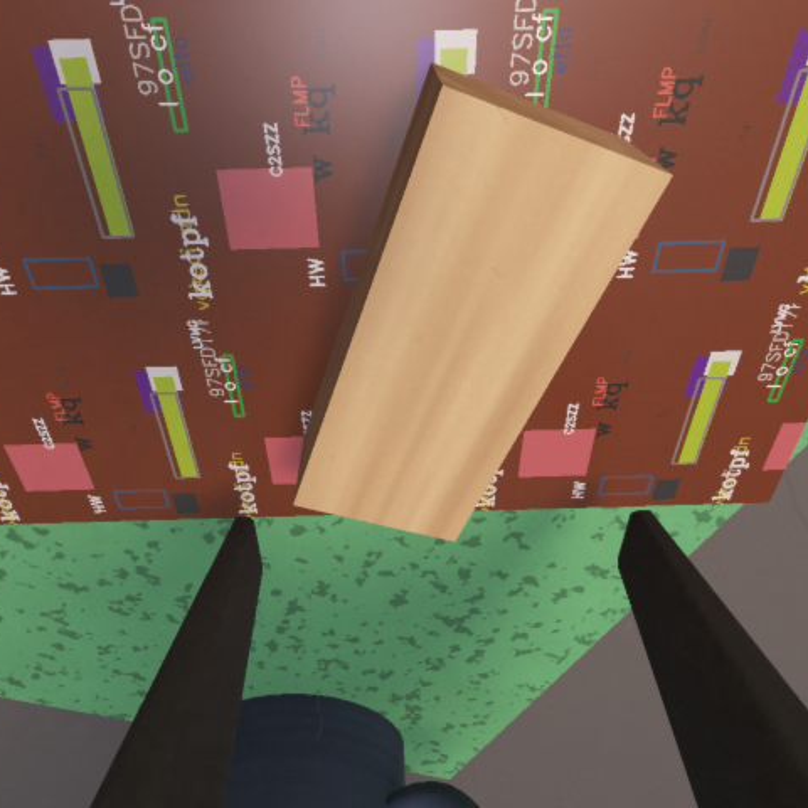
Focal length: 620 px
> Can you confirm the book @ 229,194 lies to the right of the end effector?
no
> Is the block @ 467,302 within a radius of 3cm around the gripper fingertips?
no
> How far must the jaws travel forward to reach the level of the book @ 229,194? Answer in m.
0.013
